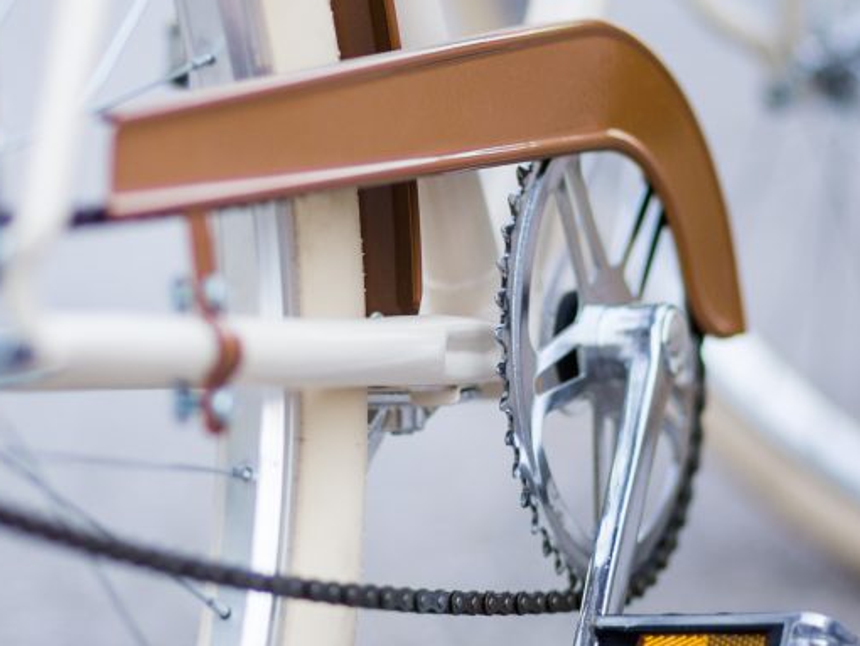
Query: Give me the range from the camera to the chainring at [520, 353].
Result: About 116.9 cm.
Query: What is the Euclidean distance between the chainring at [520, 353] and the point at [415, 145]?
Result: That's roughly 10.4 cm.
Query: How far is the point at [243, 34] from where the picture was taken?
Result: Somewhere near 113.1 cm.
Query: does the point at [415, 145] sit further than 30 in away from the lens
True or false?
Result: true
